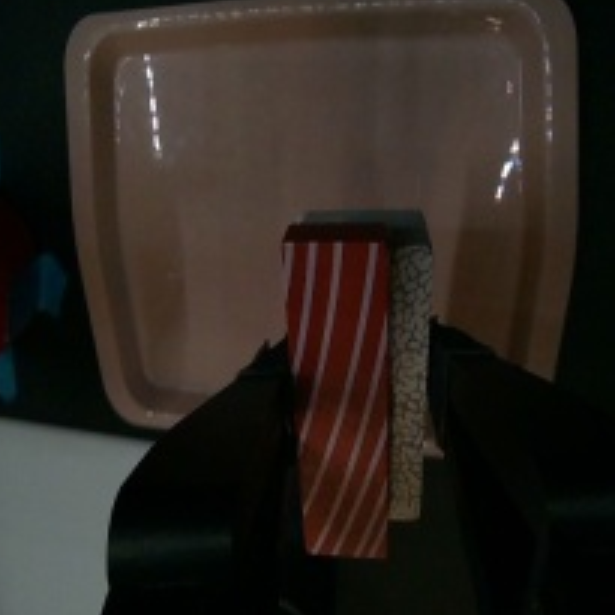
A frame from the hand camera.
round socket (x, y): Not in view
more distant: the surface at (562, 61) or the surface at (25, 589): The surface at (25, 589)
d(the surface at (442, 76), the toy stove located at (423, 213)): No toy stove in this image
